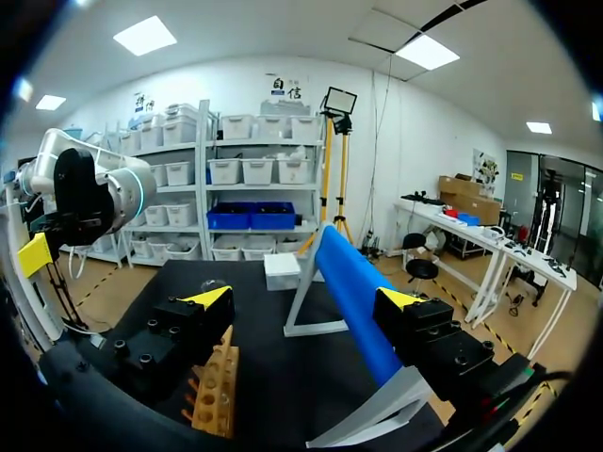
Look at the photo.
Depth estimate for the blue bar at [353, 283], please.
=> 0.7 feet.
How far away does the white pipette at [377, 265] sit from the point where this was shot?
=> The camera can't see the white pipette from here.
